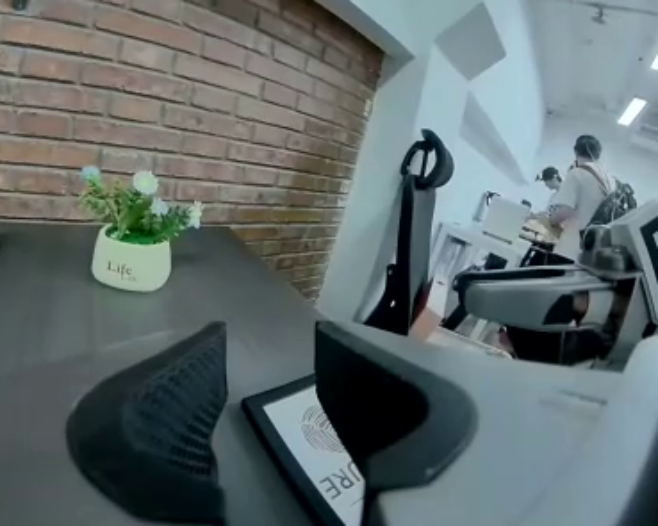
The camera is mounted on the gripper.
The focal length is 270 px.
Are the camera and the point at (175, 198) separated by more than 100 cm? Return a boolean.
False
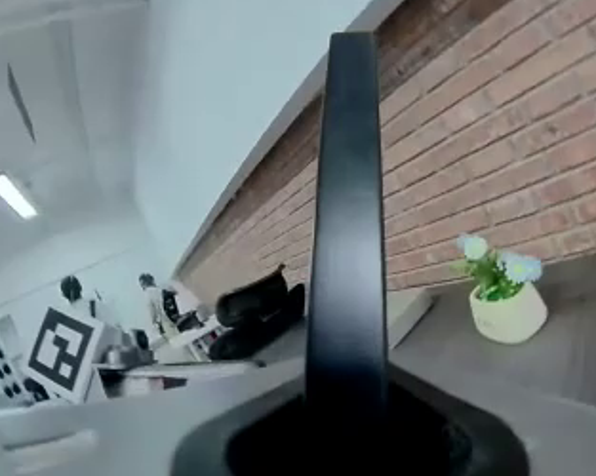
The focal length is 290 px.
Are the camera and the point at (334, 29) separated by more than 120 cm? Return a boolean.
False
